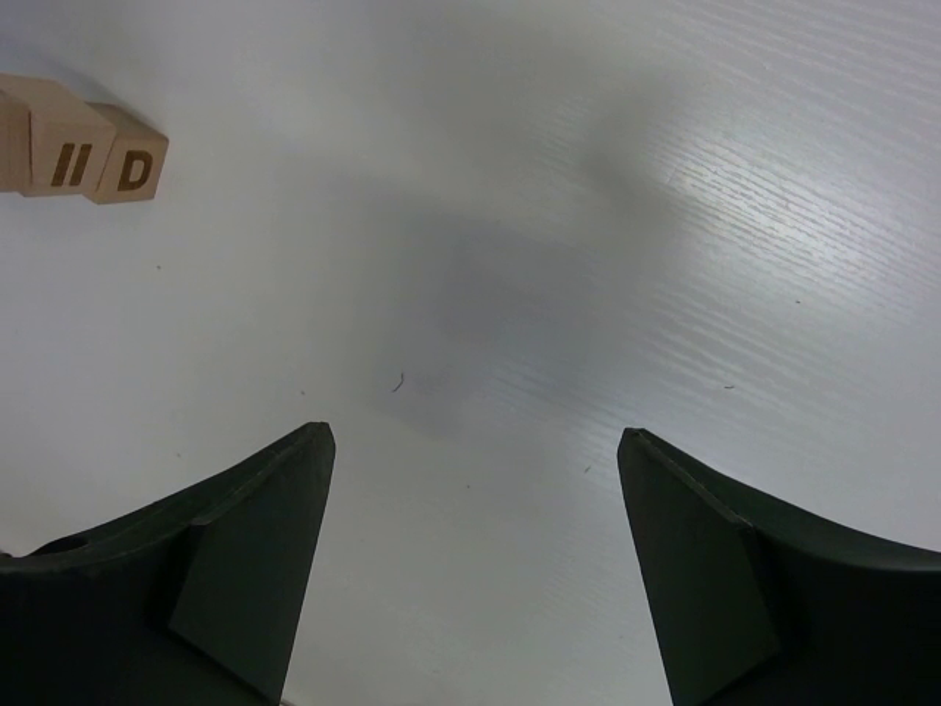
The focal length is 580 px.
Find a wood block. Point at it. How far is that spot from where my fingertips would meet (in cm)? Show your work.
Where the fingertips would meet: at (470, 444), depth ≈ 14.9 cm
Wood block: at (138, 150), depth ≈ 23.5 cm
Forward = object depth - fingertip depth = 23.5 - 14.9 = 8.6 cm
Right of the fingertips ≈ -13.8 cm
Down from the fingertips ≈ -10.7 cm
Distance = sqrt(forward^2 + right^2 + down^2) = sqrt(8.6^2 + (-13.8)^2 + (-10.7)^2) = 19.5 cm
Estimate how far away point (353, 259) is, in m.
0.24
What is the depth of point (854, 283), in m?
0.20
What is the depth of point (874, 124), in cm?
18.6
